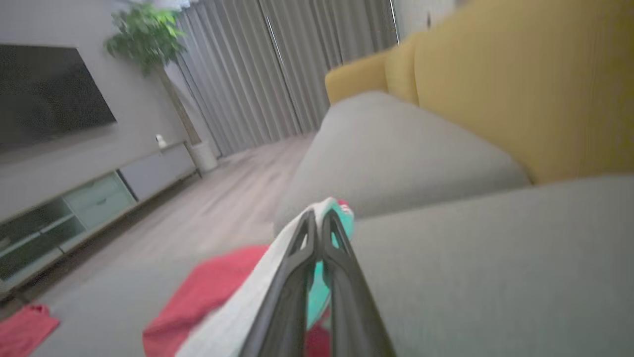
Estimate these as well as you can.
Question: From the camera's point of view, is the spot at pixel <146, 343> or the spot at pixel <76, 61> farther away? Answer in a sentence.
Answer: The spot at pixel <76, 61> is the farther one.

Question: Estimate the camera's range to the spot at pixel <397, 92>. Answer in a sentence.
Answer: That's 1.81 metres.

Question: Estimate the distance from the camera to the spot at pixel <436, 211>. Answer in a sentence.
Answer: I'd say 0.34 metres.

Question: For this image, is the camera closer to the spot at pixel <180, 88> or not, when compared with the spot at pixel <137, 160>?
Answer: no

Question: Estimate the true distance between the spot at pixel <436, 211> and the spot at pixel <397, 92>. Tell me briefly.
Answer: Around 1.73 metres, point to point.

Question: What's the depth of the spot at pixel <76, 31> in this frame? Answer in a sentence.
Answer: The camera is 2.16 metres from the spot at pixel <76, 31>.

